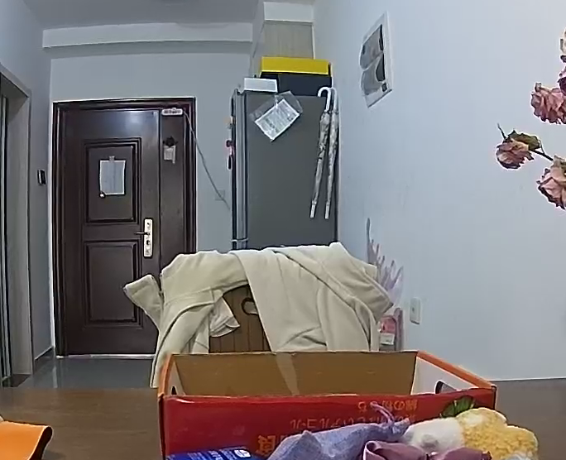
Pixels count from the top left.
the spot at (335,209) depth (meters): 3.4
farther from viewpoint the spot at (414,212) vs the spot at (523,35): spot at (414,212)
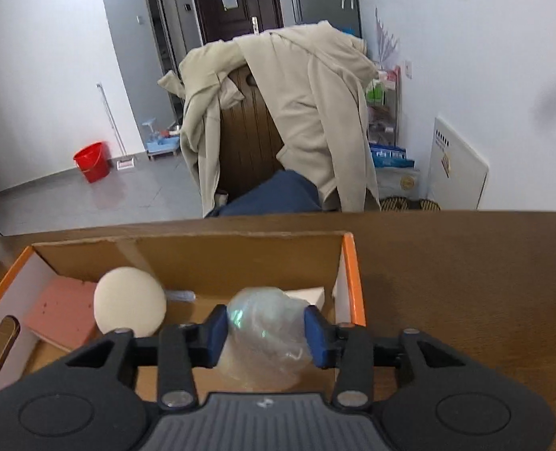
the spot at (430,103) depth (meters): 1.0
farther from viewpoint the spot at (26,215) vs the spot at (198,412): spot at (26,215)
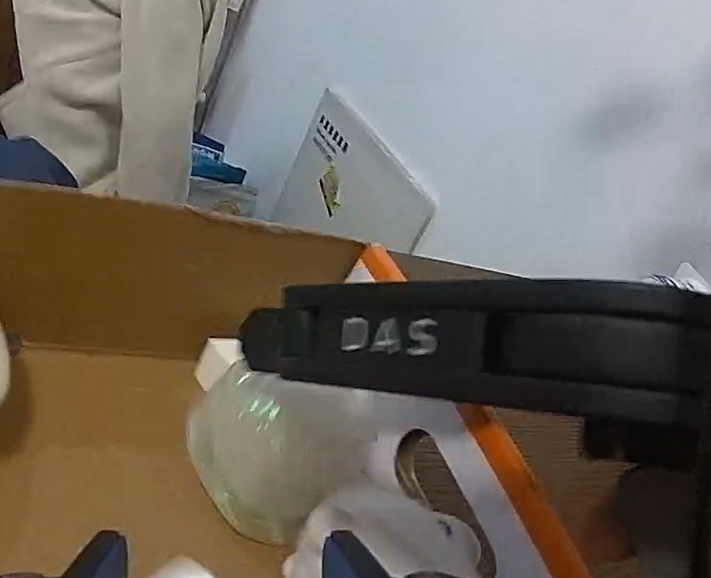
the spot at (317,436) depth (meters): 0.2
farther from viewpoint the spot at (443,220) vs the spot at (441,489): spot at (443,220)
